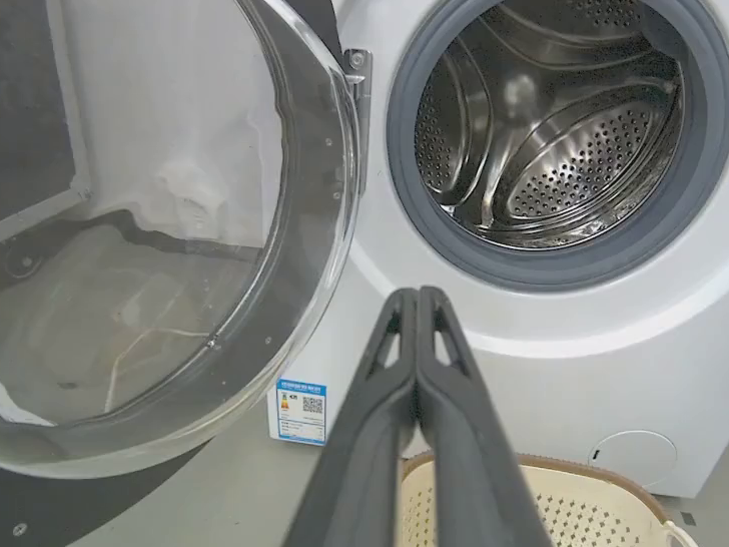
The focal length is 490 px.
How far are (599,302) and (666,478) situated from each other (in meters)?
0.296

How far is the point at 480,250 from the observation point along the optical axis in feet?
1.811

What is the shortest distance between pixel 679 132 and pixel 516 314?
10.22 inches

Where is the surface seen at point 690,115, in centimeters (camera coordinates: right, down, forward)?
(31.9, -15.6, 44.0)

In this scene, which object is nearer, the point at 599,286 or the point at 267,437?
the point at 599,286

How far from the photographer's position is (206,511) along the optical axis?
25.65 inches

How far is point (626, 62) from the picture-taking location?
2.362 feet

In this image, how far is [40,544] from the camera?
1.067ft

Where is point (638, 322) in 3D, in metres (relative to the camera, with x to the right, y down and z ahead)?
(0.314, 0.057, 0.528)

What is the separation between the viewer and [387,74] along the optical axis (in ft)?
1.556

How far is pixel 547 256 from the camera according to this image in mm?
543

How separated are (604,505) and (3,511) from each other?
1.775 ft

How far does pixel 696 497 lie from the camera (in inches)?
25.93

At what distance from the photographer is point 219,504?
661mm

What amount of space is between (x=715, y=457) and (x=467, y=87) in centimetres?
66.2

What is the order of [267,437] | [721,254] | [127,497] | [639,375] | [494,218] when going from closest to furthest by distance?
1. [127,497]
2. [721,254]
3. [639,375]
4. [267,437]
5. [494,218]

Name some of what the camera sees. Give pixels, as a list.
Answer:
- door (44,197)

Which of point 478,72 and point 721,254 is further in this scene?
point 478,72
